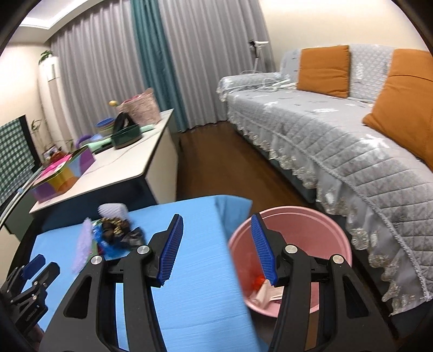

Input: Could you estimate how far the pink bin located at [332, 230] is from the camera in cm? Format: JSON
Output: {"estimate_cm": 28.4}
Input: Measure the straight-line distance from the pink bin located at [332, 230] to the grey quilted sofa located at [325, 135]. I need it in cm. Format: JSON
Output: {"estimate_cm": 29.7}
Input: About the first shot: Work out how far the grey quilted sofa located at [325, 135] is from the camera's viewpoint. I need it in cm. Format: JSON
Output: {"estimate_cm": 42.7}
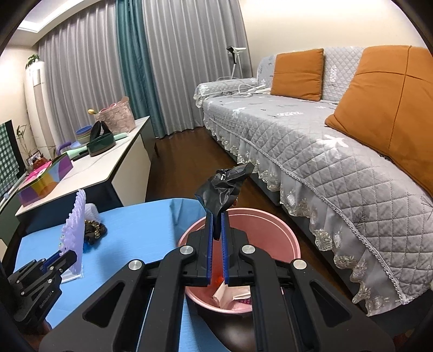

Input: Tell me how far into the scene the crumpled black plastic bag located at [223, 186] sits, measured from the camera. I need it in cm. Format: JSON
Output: {"estimate_cm": 13.8}
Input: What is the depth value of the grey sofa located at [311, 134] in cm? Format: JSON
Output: {"estimate_cm": 38.6}
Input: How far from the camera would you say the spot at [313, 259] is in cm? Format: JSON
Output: {"estimate_cm": 48.5}
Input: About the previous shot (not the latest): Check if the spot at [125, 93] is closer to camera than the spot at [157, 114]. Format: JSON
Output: {"estimate": false}
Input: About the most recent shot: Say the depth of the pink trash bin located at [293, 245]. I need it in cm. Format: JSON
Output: {"estimate_cm": 29.2}
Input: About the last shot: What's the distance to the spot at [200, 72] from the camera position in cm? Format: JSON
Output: {"estimate_cm": 187.8}
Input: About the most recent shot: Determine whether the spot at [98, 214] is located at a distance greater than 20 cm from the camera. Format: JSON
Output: {"estimate": true}
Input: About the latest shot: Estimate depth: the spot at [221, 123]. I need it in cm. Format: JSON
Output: {"estimate_cm": 109.9}
